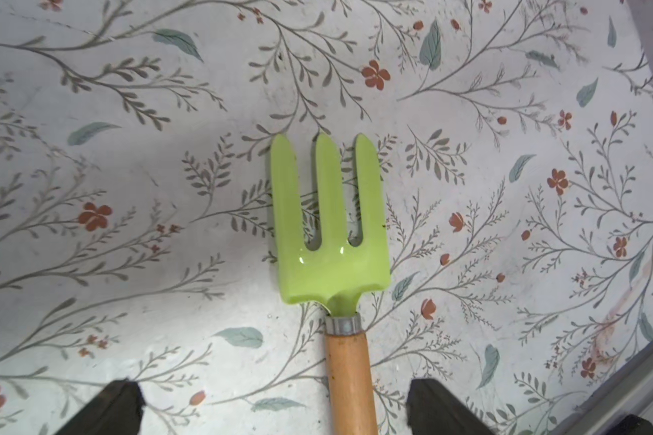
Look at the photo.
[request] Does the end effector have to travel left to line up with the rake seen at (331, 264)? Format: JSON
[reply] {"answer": false}
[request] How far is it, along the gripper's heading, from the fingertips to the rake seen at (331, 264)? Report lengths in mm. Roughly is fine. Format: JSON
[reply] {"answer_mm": 91}
